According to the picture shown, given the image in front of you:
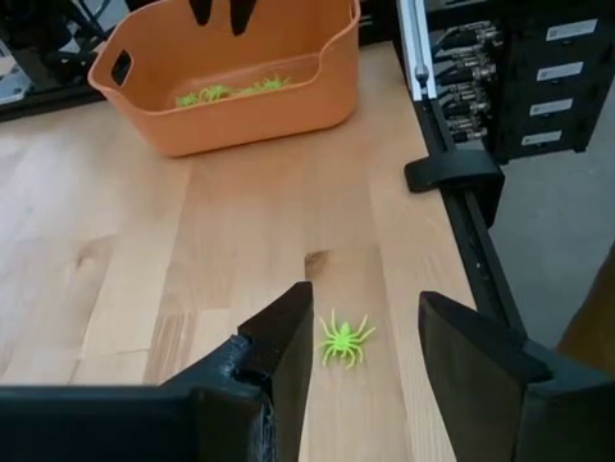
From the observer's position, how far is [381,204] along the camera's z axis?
0.910 feet

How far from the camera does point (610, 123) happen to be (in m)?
1.442

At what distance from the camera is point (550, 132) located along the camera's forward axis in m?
0.477

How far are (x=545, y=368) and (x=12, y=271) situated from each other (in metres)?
0.361

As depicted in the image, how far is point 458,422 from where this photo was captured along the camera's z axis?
0.262ft

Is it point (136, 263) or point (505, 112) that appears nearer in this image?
point (136, 263)

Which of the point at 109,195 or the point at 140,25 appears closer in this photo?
the point at 109,195

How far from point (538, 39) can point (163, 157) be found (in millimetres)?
383

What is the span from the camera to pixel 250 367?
64 millimetres

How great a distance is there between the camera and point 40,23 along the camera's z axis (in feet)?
1.414

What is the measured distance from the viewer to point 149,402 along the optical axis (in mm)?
36

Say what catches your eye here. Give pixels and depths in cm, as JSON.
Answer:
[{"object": "lime-green spider", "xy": [342, 339], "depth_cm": 21.7}, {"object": "orange tray", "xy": [232, 78], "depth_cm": 42.0}, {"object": "desk", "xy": [64, 257], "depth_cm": 31.3}]

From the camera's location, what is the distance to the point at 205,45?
15.85 inches

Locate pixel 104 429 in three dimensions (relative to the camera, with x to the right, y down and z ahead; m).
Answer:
(-0.018, 0.018, 0.037)

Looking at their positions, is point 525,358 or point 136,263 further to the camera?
point 136,263

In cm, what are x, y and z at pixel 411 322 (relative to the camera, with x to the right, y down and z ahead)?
(5.6, 4.9, 21.8)

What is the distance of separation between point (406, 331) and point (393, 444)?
2.19 inches

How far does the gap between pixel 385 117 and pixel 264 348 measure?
0.300 metres
